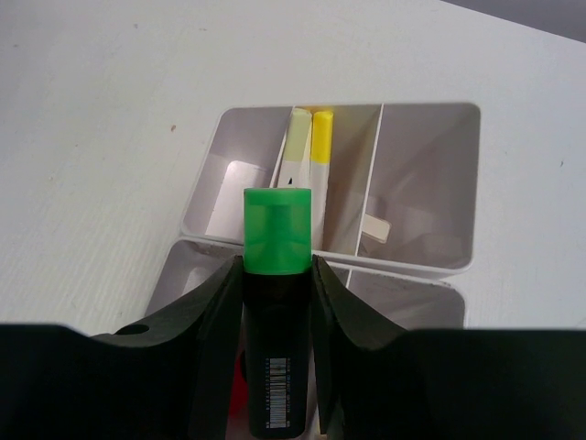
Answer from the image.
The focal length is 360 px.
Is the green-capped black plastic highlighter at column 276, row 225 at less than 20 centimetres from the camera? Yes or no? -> yes
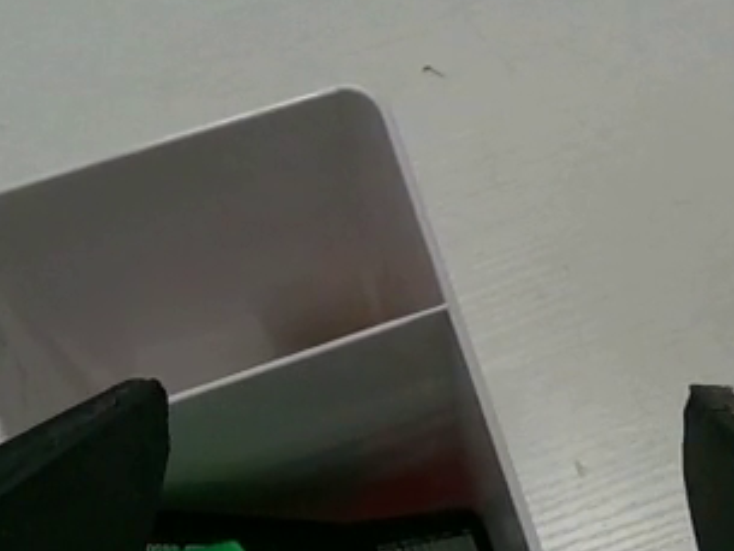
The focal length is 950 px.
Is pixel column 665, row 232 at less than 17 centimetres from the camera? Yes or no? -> no
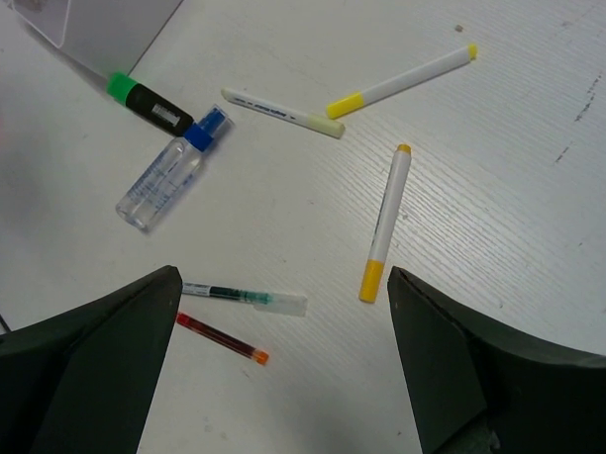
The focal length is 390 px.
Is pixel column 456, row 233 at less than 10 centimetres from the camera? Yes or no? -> no
